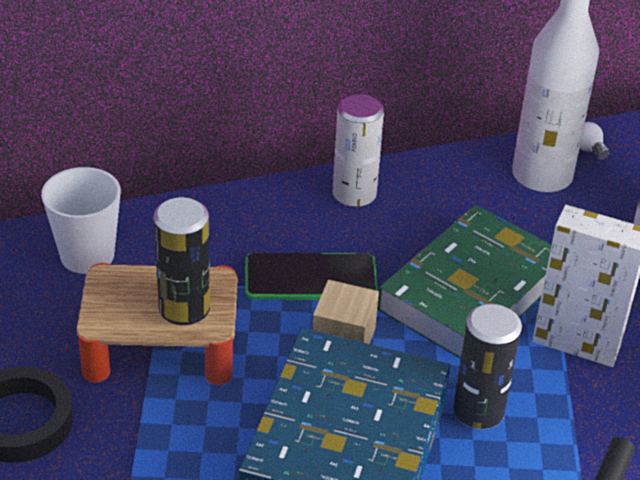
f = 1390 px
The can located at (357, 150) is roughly 0.05 m across.
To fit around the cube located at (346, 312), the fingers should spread 0.06 m.
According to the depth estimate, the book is 1.53 m from the camera.
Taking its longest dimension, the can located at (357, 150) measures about 0.14 m.
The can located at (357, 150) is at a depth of 1.60 m.
